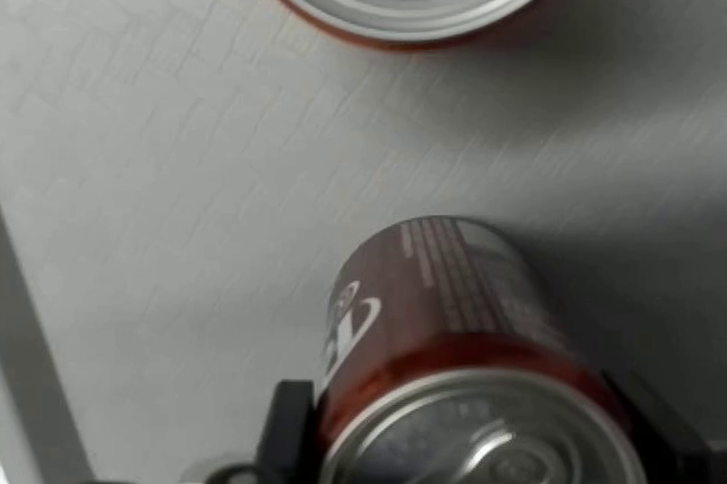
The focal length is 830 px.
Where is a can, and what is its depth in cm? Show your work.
Position in the image: (484, 478)
Edge pixels: (318, 411), (619, 411)
Apparent span = 619 - 318 = 301 px
Actual span ≈ 4.9 cm
Distance from the camera = focal length × actual span / apparent span = 830 × 4.9 / 301 = 13.5 cm
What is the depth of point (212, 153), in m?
0.22
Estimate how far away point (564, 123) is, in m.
0.21
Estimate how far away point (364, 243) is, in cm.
21.6
